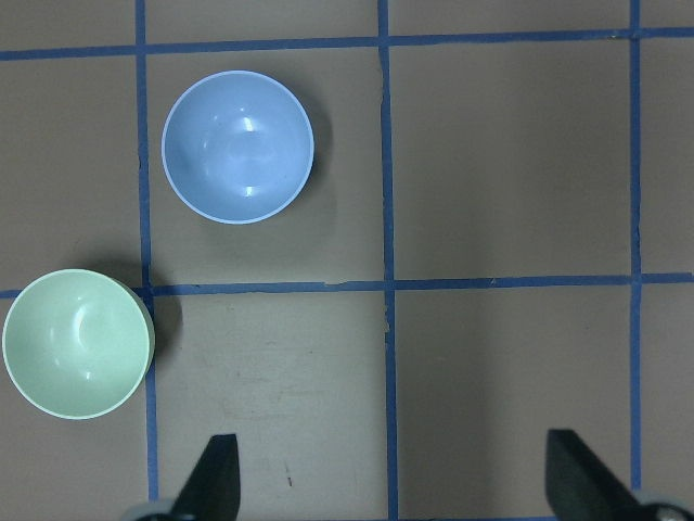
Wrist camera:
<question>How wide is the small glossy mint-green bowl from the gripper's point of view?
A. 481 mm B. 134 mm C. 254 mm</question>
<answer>B</answer>
